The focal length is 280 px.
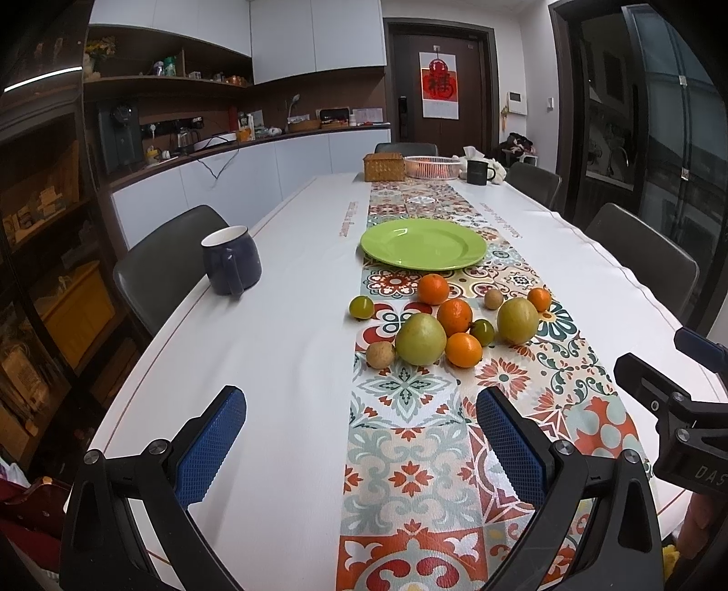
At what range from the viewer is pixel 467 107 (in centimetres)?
188.7

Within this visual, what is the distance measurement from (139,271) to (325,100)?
2.183 m

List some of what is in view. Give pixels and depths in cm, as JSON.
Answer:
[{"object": "black mug", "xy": [479, 172], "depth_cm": 91.1}, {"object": "wicker box", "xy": [383, 167], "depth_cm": 96.3}, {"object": "patterned runner", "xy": [410, 459], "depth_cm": 18.8}, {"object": "dark blue mug", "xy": [231, 266], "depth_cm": 34.7}, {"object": "pink basket", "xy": [432, 166], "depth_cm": 97.0}, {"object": "empty green plate", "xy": [423, 244], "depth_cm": 47.5}]

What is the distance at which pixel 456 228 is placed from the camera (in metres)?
0.503

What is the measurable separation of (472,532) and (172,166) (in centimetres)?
130.9

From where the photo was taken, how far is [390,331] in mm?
310

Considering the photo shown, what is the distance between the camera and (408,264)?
0.393 metres

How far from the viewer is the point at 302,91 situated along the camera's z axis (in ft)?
5.742

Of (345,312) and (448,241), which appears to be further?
(448,241)

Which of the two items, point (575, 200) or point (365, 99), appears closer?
point (575, 200)

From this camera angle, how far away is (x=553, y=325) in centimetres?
29.0

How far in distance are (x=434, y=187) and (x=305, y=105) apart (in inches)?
67.74

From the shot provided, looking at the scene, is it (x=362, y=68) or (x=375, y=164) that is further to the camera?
(x=362, y=68)

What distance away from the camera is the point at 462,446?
0.191 m

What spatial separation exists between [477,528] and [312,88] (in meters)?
2.566

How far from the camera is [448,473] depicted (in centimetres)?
17.4

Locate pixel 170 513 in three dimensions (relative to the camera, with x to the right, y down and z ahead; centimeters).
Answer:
(-4.3, 4.6, 3.9)

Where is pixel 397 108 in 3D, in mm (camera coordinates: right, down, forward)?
(314, -1698, 1916)
